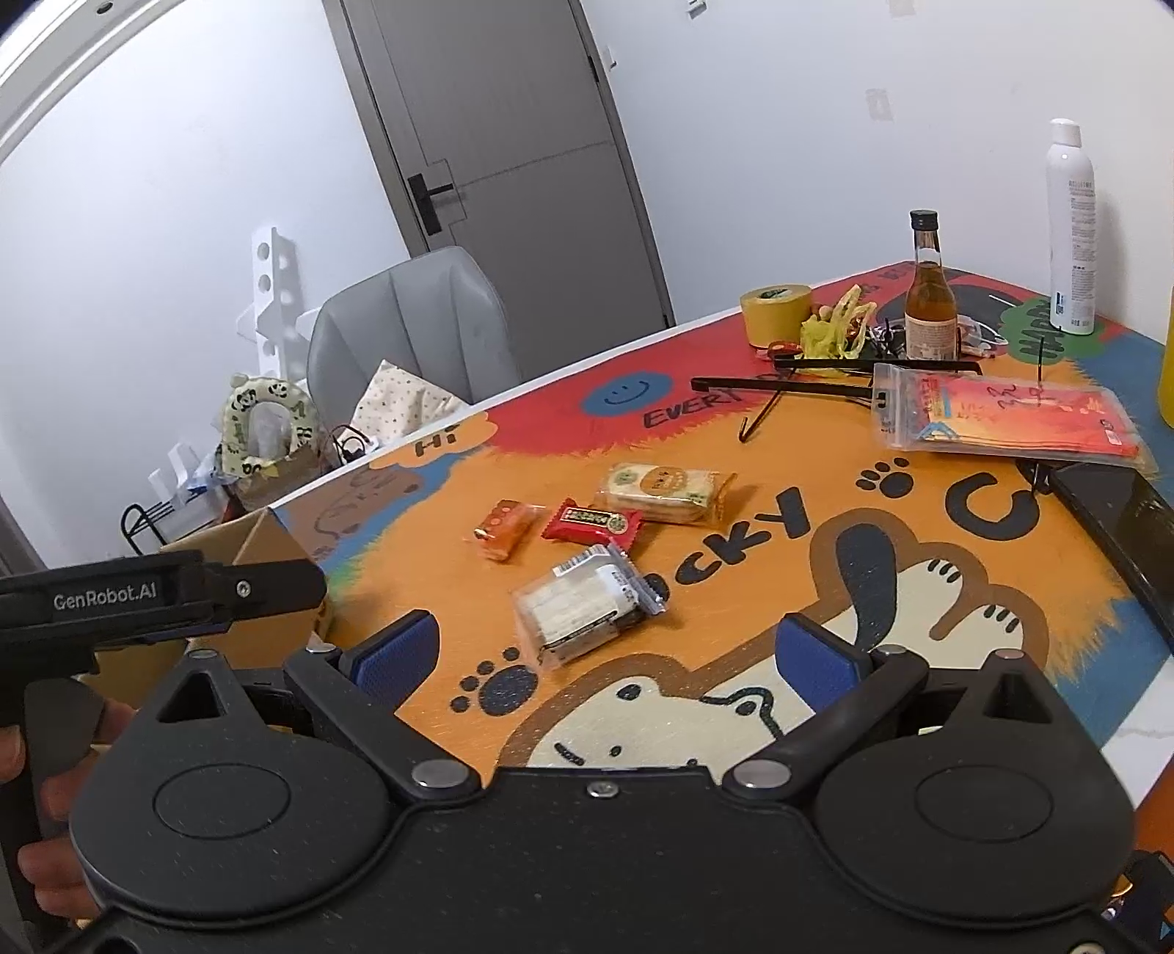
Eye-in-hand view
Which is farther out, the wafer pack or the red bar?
The red bar is further.

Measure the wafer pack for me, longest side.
around 3.0 inches

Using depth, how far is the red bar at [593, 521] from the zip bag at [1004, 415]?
12.3 inches

